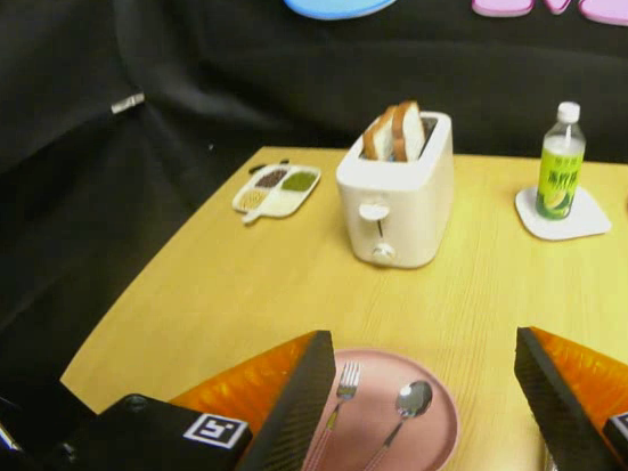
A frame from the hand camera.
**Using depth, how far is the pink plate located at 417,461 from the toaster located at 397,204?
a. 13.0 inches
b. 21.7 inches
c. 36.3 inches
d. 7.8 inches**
a

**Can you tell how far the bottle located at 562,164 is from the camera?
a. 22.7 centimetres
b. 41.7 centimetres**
b

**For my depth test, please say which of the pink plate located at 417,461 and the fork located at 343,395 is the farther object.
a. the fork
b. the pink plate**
a

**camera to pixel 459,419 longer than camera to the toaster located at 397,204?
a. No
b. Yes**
a

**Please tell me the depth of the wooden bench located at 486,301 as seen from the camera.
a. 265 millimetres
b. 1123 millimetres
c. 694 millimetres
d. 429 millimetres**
d

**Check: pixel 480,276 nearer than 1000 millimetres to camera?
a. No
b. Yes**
b

